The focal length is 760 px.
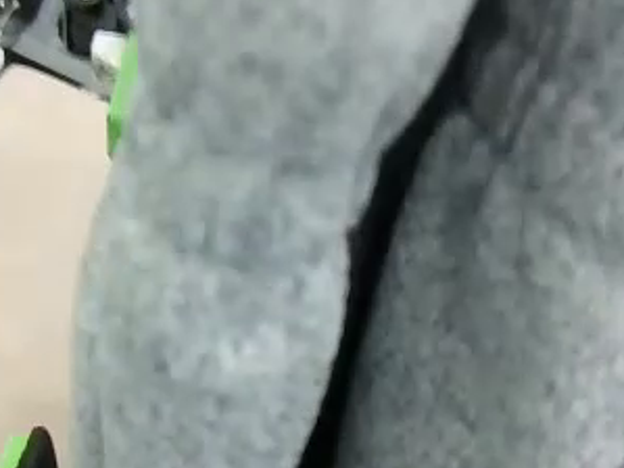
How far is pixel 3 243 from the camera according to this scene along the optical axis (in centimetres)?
58.1

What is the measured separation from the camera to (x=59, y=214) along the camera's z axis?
64.2 centimetres

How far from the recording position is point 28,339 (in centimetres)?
52.4

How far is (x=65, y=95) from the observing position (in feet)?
2.59

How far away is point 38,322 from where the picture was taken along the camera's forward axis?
0.54m

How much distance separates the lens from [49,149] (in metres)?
0.70

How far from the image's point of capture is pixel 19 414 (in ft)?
1.55

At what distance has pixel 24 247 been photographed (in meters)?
0.59

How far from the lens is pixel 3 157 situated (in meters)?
0.66
